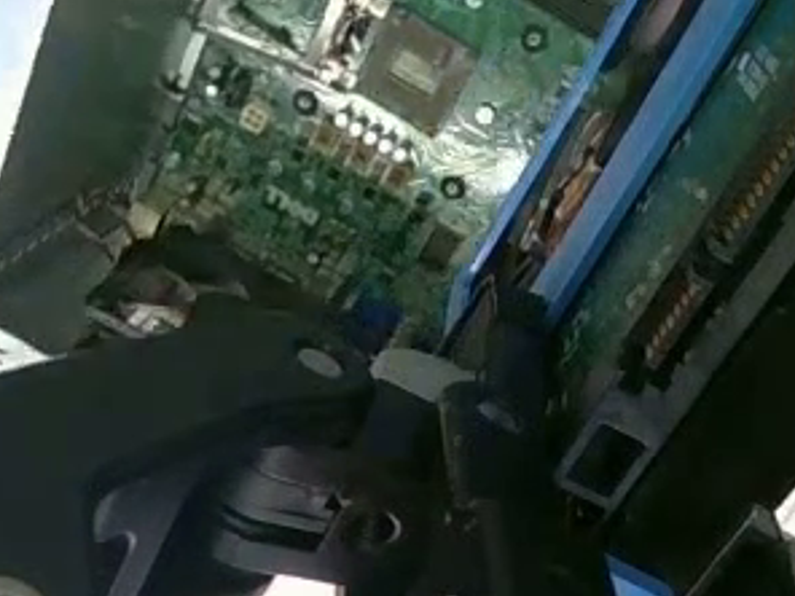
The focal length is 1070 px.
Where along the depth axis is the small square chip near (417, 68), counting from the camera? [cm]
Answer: 46.1 centimetres.
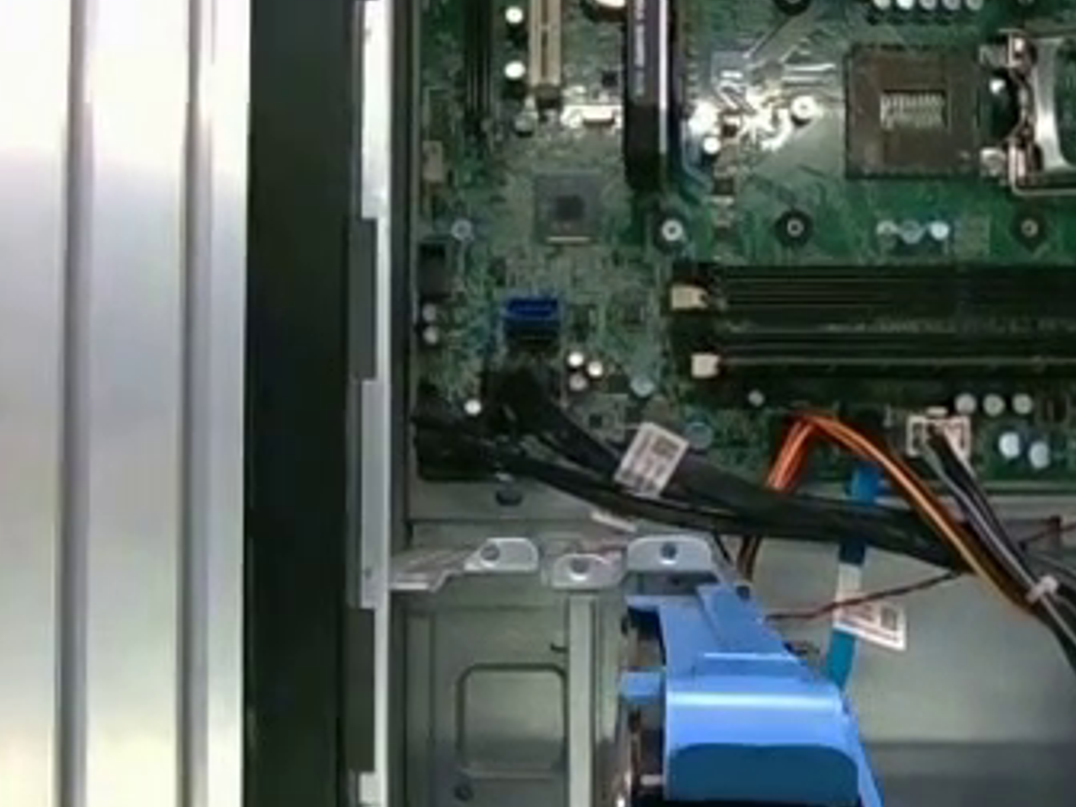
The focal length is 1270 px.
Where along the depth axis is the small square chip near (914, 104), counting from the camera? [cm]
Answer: 40.5 centimetres.
